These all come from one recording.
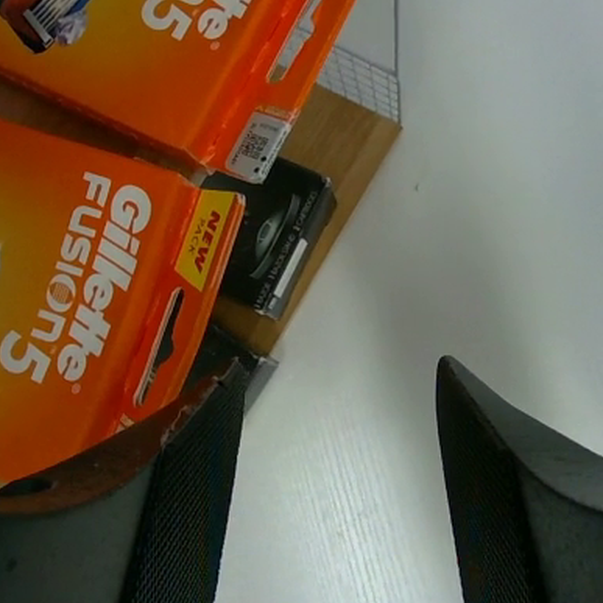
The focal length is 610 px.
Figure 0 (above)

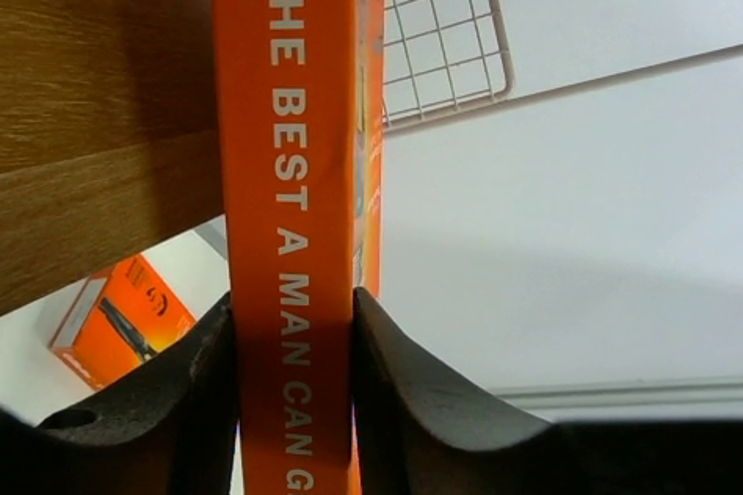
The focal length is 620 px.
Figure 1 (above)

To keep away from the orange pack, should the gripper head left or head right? right
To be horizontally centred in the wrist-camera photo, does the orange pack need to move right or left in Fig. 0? right
